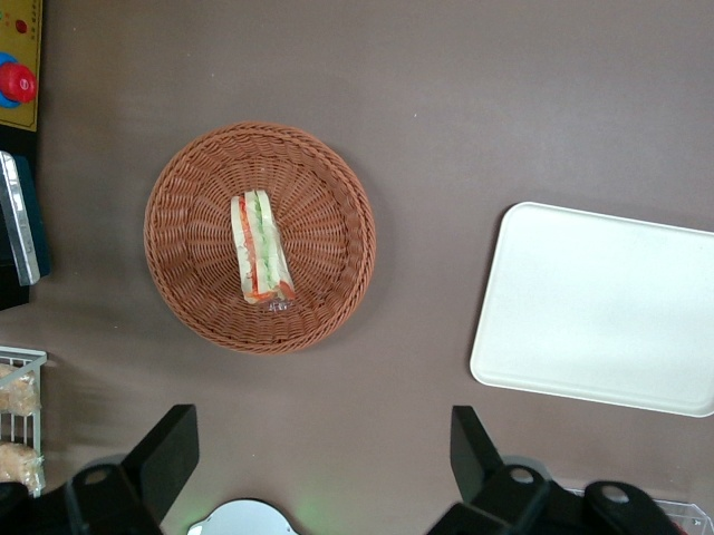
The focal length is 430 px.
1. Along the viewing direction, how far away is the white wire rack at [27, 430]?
65.1 centimetres.
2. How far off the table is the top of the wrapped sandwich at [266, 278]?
11.7 centimetres.
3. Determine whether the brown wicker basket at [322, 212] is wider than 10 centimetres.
Yes.
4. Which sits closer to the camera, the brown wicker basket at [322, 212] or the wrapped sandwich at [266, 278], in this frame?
The wrapped sandwich.
